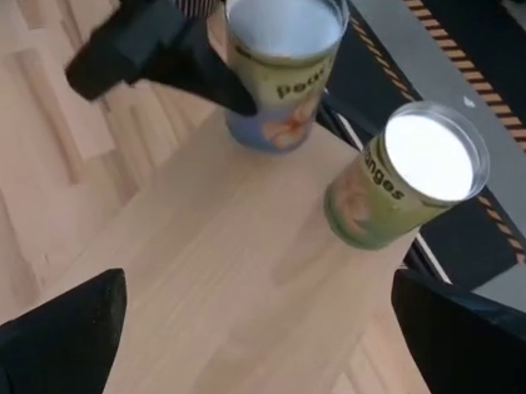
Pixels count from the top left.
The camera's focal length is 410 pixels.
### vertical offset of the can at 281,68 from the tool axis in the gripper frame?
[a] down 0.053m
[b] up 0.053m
b

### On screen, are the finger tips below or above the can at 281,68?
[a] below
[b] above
a

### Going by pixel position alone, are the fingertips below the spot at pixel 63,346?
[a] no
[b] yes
a

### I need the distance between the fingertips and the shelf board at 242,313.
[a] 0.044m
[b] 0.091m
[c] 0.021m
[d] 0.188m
d

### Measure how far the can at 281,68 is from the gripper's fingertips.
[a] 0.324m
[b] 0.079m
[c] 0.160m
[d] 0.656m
c

